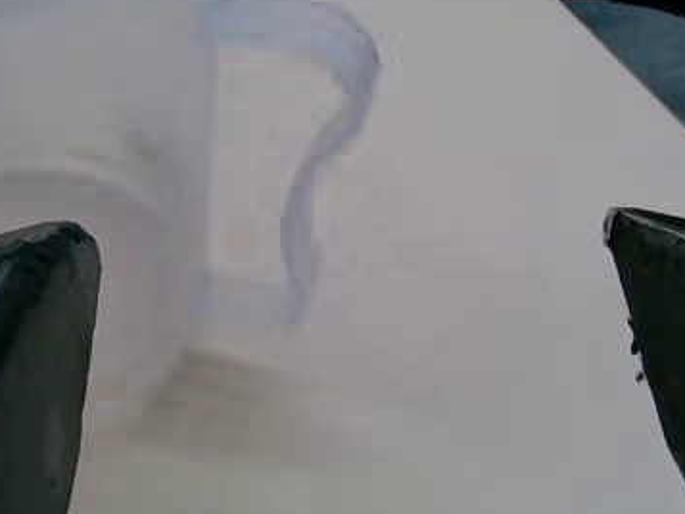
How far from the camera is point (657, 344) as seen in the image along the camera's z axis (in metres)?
0.090

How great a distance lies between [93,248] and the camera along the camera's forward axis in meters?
0.095

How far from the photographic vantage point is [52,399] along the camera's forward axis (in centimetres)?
7.6

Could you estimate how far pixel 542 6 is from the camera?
31.3cm

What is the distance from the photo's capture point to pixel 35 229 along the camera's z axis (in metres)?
0.085

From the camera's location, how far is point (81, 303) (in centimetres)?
9.0

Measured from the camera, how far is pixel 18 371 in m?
0.067

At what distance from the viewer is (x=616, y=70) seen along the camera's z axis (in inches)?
11.34

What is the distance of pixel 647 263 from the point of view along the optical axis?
9.2cm
